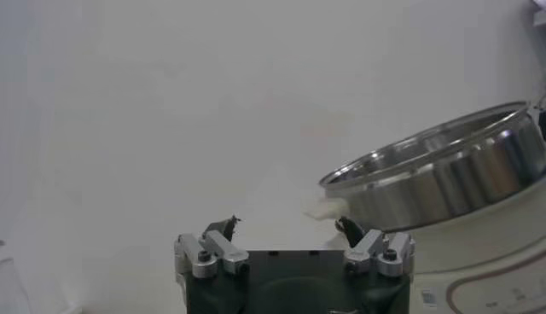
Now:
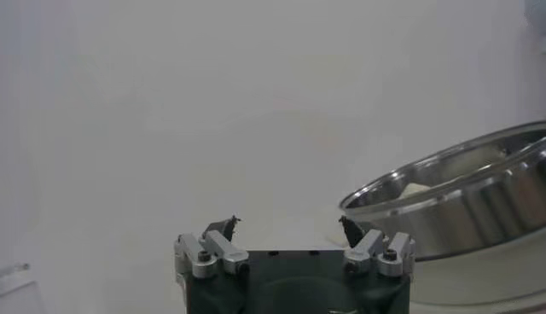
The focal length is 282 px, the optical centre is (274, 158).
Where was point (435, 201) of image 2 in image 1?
[408, 175]
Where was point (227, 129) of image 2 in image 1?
[211, 107]
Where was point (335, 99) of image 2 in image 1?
[320, 80]
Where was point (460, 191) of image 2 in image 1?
[431, 165]
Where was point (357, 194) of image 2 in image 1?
[337, 173]
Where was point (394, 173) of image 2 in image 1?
[374, 154]
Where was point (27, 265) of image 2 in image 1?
[2, 242]
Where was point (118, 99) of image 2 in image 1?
[97, 73]
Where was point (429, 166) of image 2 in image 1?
[408, 147]
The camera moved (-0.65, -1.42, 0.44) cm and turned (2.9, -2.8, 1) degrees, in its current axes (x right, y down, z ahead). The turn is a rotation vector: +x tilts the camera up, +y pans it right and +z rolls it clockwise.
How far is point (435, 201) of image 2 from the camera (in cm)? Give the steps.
Same point in image 1: (408, 175)
Lens distortion: small
With the camera's turn undone = (408, 175) rotated by (-2.9, 2.8, -1) degrees = (426, 187)
Disparity in y = 187 - 201 = -14 px
Pixels from centre = 187 - 158 = 29 px
Depth = (focal length * move down - pixels from centre * move ahead) / disparity = (282 * (-1.42) - 29 * 0.44) / (-14) = (-400.44 - 12.76) / (-14) = -413.2 / (-14) = 29.5 cm
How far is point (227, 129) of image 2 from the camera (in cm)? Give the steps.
Same point in image 1: (211, 107)
Lens distortion: small
With the camera's turn undone = (211, 107) rotated by (-2.9, 2.8, -1) degrees = (225, 123)
Disparity in y = 123 - 129 = -6 px, too small to triangulate
Estimated depth ~ 68.6 cm
